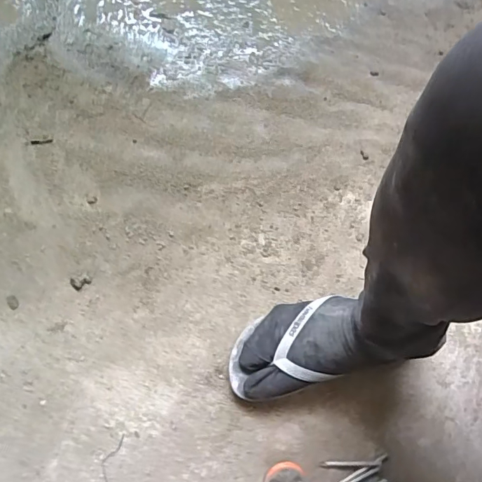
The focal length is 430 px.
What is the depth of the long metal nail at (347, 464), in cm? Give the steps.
Edges: (319, 466), (383, 463)
Physical span: about 7.8 cm
Apparent span = sqrt((383 - 319)^2 + (466 - 463)^2) = 64 px
Distance from the camera = focal length * physical span / apparent span = 430 * 7.8 / 64 = 52.4 cm
